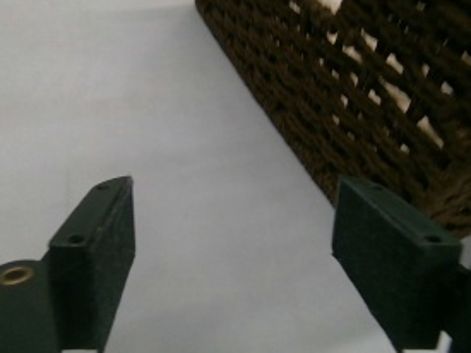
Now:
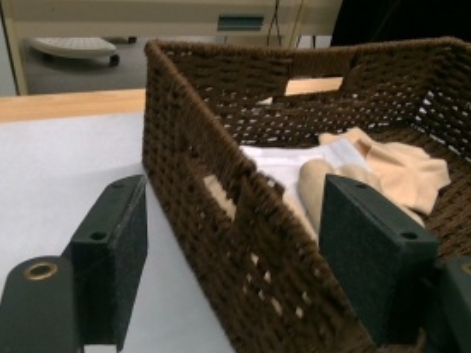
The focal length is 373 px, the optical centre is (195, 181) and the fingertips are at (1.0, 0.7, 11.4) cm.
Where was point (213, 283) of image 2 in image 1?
[294, 109]
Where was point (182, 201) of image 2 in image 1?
[254, 18]
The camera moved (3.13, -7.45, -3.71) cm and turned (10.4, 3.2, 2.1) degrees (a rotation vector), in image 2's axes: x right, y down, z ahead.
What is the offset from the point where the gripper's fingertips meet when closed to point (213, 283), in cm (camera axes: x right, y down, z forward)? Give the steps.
Match in image 1: (294, 109)
Lens distortion: small
Corrected for the turn = (294, 109) rotated by (-10.4, -3.2, -2.1) degrees = (269, 175)
Disparity in y = 175 − 283 = -108 px
Pixels from centre = 175 − 181 = -6 px
Depth = (focal length × move down − pixels from centre × move ahead) ÷ disparity = (373 × (-7.45) − (-6) × (-3.71)) ÷ (-108) = (-2778.85 − 22.26) ÷ (-108) = -2801.11 ÷ (-108) = 25.9 cm
Right of the camera = (x − centre x) × depth ÷ focal length = (213 − 195) × 25.9 ÷ 373 = 1.2 cm
Down from the camera = (y − centre y) × depth ÷ focal length = (283 − 181) × 25.9 ÷ 373 = 7.1 cm
Offset = (right, down, depth) − fingertips = (1.2, 7.1, 25.9) − (1.0, 0.7, 11.4) = (0.2, 6.4, 14.5) cm
Between the fingers? no
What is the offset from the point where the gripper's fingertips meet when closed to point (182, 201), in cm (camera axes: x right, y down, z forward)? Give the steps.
Match in image 1: (254, 18)
Lens distortion: small
Corrected for the turn = (254, 18) rotated by (-10.4, -3.2, -2.1) degrees = (226, 93)
Disparity in y = 93 − 201 = -108 px
Pixels from centre = 93 − 181 = -88 px
Depth = (focal length × move down − pixels from centre × move ahead) ÷ disparity = (373 × (-7.45) − (-88) × (-3.71)) ÷ (-108) = (-2778.85 − 326.48) ÷ (-108) = -3105.33 ÷ (-108) = 28.8 cm
Right of the camera = (x − centre x) × depth ÷ focal length = (182 − 195) × 28.8 ÷ 373 = -1.0 cm
Down from the camera = (y − centre y) × depth ÷ focal length = (201 − 181) × 28.8 ÷ 373 = 1.5 cm
Offset = (right, down, depth) − fingertips = (-1.0, 1.5, 28.8) − (1.0, 0.7, 11.4) = (-2.0, 0.8, 17.4) cm
Between the fingers? no
